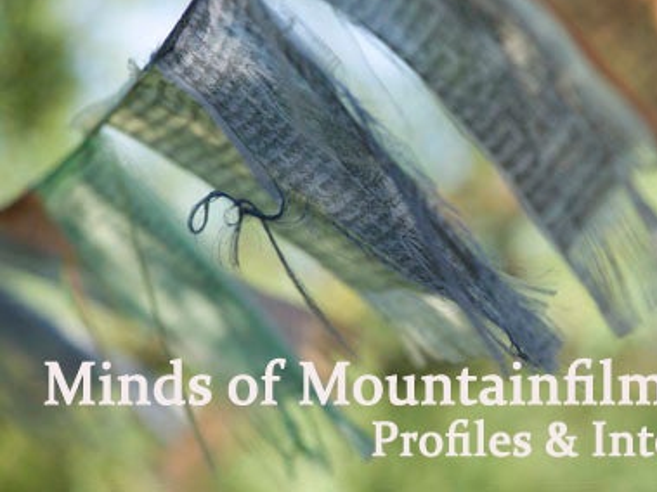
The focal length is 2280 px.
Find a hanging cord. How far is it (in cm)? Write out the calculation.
Position in the image: (264, 220)
Opposite edges: (207, 194), (352, 350)
Apparent size = sqrt((352 - 207)^2 + (350 - 194)^2) = 213 px
Physical size: about 9.9 cm
Distance = focal length * physical size / apparent size = 2280 * 9.9 / 213 = 106.0 cm
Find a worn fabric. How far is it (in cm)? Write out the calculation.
Position in the image: (321, 161)
Opposite edges: (179, 26), (550, 366)
Apparent size = sqrt((550 - 179)^2 + (366 - 26)^2) = 503 px
Physical size: about 23.2 cm
Distance = focal length * physical size / apparent size = 2280 * 23.2 / 503 = 105.2 cm
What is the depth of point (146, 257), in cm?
132.8
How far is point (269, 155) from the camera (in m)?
1.056
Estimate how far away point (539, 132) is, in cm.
105.8
